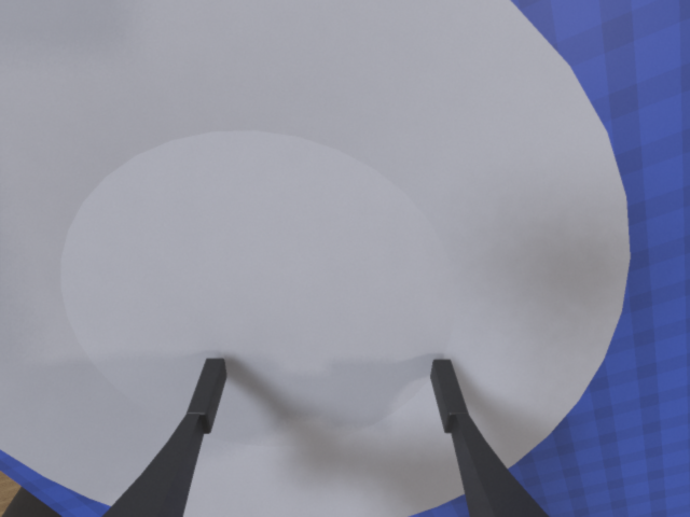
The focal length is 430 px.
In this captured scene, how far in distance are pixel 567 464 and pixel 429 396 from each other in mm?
94

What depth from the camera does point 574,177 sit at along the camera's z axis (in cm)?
12.3

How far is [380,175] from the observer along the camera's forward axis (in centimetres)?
13.3

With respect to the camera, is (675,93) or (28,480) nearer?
(675,93)

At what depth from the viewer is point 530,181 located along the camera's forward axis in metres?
0.126

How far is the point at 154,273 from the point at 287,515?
13.9 centimetres

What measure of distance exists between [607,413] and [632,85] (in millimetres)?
144

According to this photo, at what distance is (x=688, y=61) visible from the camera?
4.80 inches

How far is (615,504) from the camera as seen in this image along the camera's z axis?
0.233 meters

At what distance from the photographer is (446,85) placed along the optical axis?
11.3cm

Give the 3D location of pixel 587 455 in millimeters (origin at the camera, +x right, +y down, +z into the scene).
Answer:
(118, 96, 211)

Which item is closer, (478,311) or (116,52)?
(116,52)

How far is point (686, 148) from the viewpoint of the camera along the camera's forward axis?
0.134m

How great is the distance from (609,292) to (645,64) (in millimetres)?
69

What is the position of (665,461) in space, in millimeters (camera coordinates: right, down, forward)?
(159, 101, 214)

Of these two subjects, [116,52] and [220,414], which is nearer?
[116,52]

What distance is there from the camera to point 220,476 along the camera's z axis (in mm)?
200

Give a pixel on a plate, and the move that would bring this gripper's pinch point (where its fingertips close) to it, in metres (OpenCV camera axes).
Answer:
(295,243), offset (-0.010, -0.048, -0.023)
